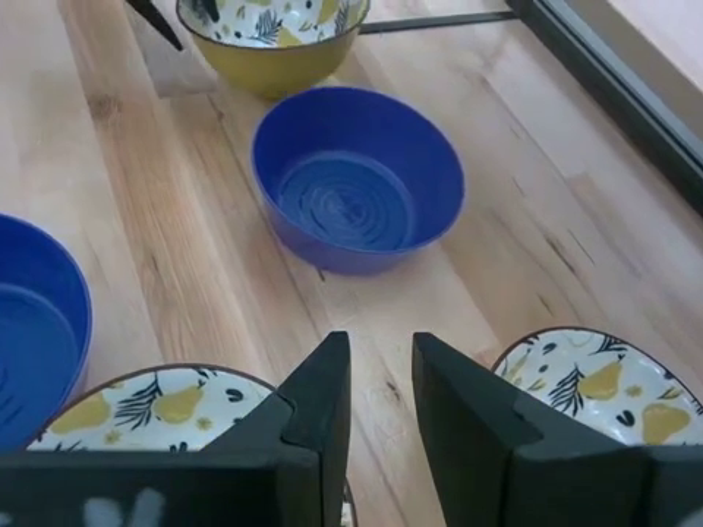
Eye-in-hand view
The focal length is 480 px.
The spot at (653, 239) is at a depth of 13.5 in.
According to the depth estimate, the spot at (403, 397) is 9.4 in from the camera.
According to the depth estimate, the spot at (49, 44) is 12.1 in from the camera.
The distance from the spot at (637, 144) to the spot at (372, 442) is 13.3 in.
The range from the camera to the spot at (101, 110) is 11.5 in.
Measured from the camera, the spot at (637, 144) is 15.6 in away.
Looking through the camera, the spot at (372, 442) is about 8.8 in away.
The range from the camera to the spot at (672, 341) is 11.8 in.
